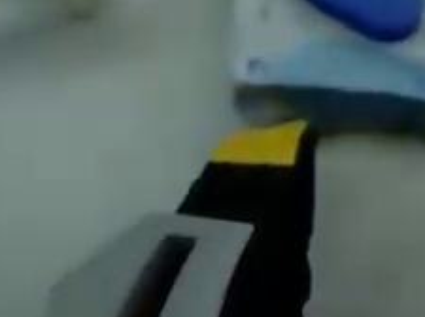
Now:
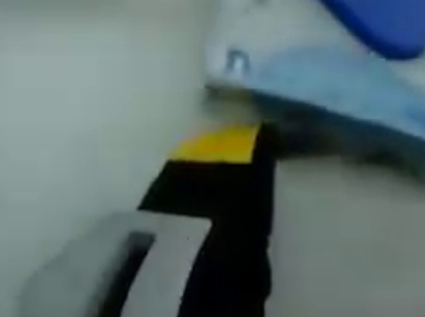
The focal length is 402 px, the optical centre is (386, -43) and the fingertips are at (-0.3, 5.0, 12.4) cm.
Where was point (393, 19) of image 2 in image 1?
[382, 8]
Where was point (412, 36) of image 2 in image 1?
[402, 19]
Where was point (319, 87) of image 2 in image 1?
[331, 73]
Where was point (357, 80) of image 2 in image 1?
[362, 63]
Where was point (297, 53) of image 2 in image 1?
[305, 51]
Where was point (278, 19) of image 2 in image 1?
[283, 28]
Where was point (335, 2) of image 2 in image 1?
[329, 5]
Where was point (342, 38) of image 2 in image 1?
[341, 32]
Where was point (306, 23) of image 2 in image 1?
[308, 26]
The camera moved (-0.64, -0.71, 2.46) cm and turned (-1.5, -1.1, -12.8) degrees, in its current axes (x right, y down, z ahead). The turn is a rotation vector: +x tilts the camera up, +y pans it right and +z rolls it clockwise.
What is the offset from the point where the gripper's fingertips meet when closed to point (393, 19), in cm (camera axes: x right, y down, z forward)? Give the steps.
Match in image 1: (382, 8)
Lens distortion: small
Without the rotation = (382, 8) rotated by (1.5, 1.1, 12.8) degrees = (380, -4)
Parallax in y = -4 - 19 = -23 px
Pixels from centre = -4 - (-43) = 39 px
Depth = (focal length * move down - pixels from centre * move ahead) / parallax = (402 * (-0.71) - 39 * 2.46) / (-23) = (-285.42 - 95.94) / (-23) = -381.36 / (-23) = 16.6 cm
Right of the camera = (x - centre x) * depth / focal length = (393 - 386) * 16.6 / 402 = 0.3 cm
Down from the camera = (y - centre y) * depth / focal length = (19 - (-43)) * 16.6 / 402 = 2.6 cm
Offset = (right, down, depth) - fingertips = (0.3, 2.6, 16.6) - (-0.3, 5.0, 12.4) = (0.6, -2.4, 4.2) cm
Would the fingertips close on that exact spot? no
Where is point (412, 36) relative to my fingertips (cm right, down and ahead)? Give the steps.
Match in image 1: (402, 19)
Lens distortion: small
Without the rotation = (402, 19) rotated by (1.5, 1.1, 12.8) degrees = (397, 11)
Parallax in y = 11 - 36 = -25 px
Pixels from centre = 11 - (-43) = 54 px
Depth = (focal length * move down - pixels from centre * move ahead) / parallax = (402 * (-0.71) - 54 * 2.46) / (-25) = (-285.42 - 132.84) / (-25) = -418.26 / (-25) = 16.7 cm
Right of the camera = (x - centre x) * depth / focal length = (412 - 386) * 16.7 / 402 = 1.1 cm
Down from the camera = (y - centre y) * depth / focal length = (36 - (-43)) * 16.7 / 402 = 3.3 cm
Offset = (right, down, depth) - fingertips = (1.1, 3.3, 16.7) - (-0.3, 5.0, 12.4) = (1.4, -1.7, 4.3) cm
Would the fingertips close on that exact spot? no
